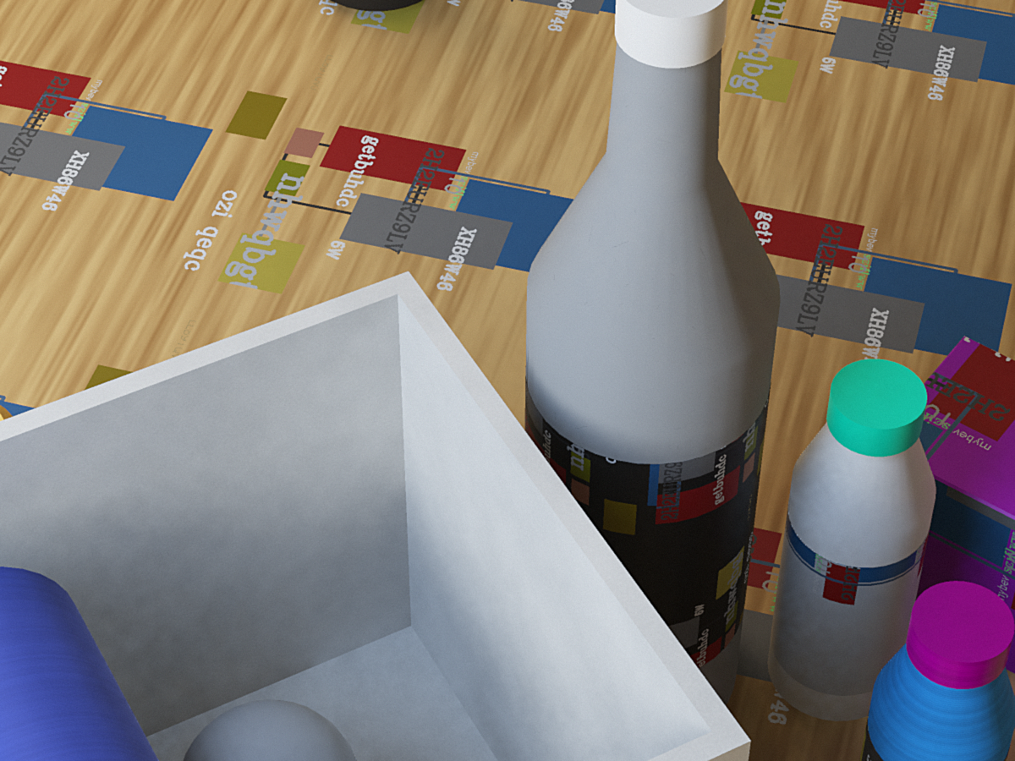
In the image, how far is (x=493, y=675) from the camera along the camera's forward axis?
82.0 cm

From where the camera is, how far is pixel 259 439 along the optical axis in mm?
783

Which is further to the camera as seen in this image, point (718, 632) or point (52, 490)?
point (718, 632)

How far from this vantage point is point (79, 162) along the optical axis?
106.4 cm

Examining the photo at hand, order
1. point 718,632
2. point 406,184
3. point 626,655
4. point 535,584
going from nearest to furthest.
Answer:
point 626,655 → point 535,584 → point 718,632 → point 406,184

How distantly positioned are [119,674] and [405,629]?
0.11 m

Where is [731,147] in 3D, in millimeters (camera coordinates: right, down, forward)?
(96, -100, 1072)

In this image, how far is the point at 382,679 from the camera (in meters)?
0.88

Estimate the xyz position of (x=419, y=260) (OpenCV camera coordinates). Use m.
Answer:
(-0.036, -0.049, 1.024)

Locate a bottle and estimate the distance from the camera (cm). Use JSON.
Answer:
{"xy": [853, 543], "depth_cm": 79.7}

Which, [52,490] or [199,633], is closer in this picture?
[52,490]

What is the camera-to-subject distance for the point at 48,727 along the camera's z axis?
2.253 ft

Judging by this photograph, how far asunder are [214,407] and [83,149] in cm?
33.8

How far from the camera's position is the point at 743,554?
2.660 ft

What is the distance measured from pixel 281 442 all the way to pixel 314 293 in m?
0.23

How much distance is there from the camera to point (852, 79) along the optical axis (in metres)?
1.10

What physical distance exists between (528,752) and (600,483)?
0.11m

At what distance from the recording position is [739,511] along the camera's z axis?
787 mm
